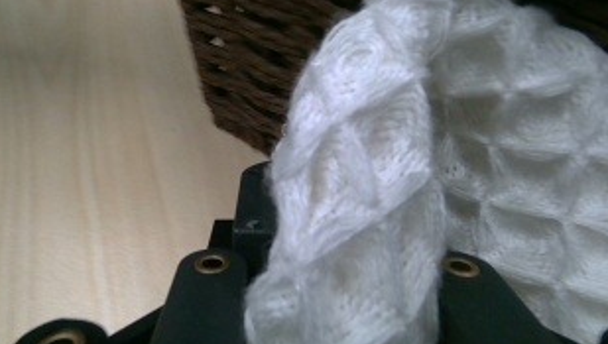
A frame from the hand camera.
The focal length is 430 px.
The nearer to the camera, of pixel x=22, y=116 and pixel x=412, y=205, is pixel x=412, y=205.
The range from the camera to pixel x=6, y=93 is 7 inches.
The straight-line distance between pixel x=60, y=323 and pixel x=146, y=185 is 4 inches.
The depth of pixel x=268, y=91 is 5 inches.
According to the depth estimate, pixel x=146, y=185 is 6 inches from the camera.
